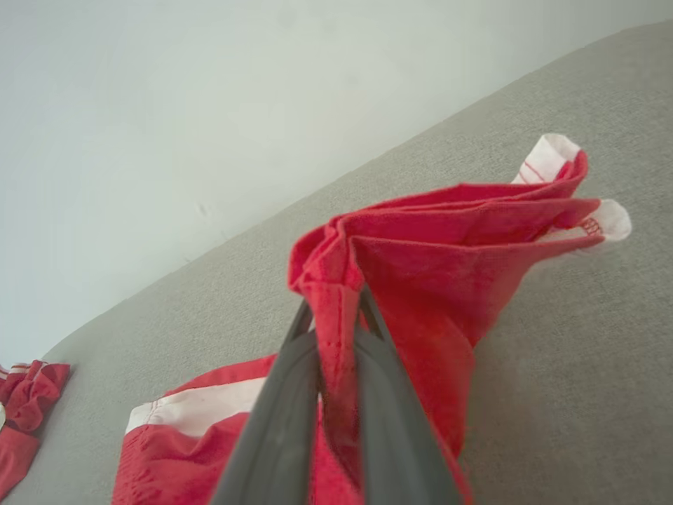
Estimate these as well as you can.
What is the distance between the camera and the spot at pixel 660,198? Tell me briefly.
About 6.3 inches.
Check whether the spot at pixel 572,338 lies at a greater depth than the spot at pixel 494,141. Yes or no?
no
Please estimate how far the spot at pixel 667,210 lies from the spot at pixel 494,141. Tell me briefly.
Roughly 5.1 inches.
How far back from the lens is the spot at pixel 667,210? Tell me briefly.
6.1 inches, roughly.
How far away from the viewer does the spot at pixel 570,294 sit? Tell me briefly.
Depth: 6.2 inches.
Compute the depth of the spot at pixel 501,113 in camera coordinates. Tell me briefly.
Estimated at 11.0 inches.
Are the camera and the spot at pixel 426,157 separated by more than 9 inches? Yes or no?
yes
distance from the spot at pixel 501,113 to the spot at pixel 570,294? Tell me briefly.
7.1 inches
